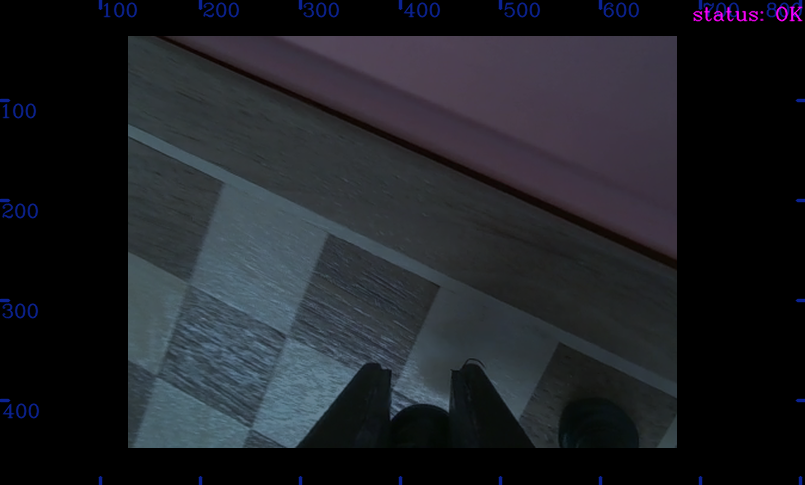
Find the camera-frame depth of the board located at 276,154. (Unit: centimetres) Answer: 11.7 cm
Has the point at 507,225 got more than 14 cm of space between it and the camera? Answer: no
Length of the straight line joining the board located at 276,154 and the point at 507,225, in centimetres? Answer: 5.9 cm
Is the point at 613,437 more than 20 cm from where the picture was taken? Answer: no
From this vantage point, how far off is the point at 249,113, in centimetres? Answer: 11.7 cm
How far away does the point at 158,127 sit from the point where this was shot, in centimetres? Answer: 12.3 cm
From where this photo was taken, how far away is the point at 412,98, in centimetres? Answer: 12.7 cm
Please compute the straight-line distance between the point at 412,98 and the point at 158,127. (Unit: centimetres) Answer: 6.7 cm
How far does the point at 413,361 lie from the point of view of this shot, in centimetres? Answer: 11.7 cm
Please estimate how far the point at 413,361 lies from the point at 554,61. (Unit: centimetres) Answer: 8.5 cm
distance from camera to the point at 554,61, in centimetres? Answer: 11.9 cm
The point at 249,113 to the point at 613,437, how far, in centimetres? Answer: 11.3 cm
